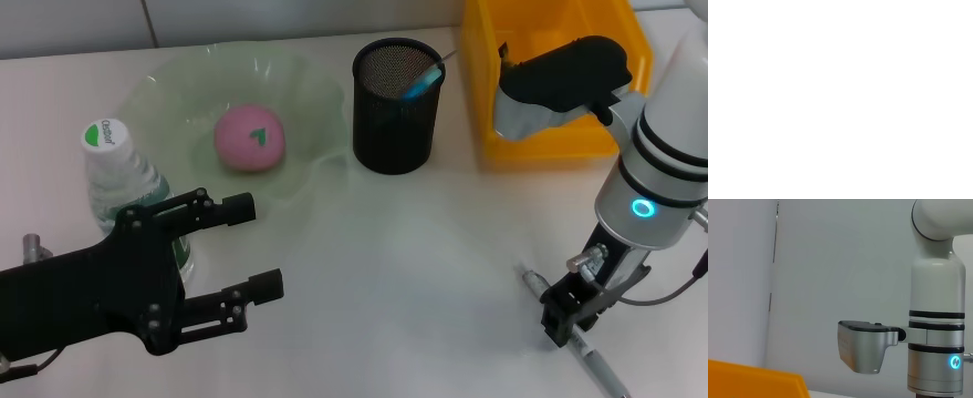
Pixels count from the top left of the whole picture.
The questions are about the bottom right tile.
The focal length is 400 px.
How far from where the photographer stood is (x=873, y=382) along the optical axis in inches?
34.29

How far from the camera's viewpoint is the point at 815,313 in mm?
898

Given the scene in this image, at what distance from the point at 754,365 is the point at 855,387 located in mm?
226

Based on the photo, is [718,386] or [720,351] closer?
[718,386]

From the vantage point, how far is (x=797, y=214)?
0.900 meters

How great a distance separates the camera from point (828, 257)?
88.6cm

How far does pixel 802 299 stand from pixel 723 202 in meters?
0.292

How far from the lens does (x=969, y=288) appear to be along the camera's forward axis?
2.266 metres

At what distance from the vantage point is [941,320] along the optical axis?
1.580 feet

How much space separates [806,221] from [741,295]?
229 millimetres

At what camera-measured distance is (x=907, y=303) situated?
2.782 ft

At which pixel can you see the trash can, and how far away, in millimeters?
(728,391), 584 millimeters

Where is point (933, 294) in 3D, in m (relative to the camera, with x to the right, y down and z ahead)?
(0.114, -0.005, 0.487)

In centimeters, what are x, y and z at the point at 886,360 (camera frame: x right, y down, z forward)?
(10.0, 13.3, 86.4)

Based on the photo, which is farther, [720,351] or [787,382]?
[720,351]

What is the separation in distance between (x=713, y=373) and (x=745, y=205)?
0.338m

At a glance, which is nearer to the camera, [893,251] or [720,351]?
[720,351]

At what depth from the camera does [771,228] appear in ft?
2.929
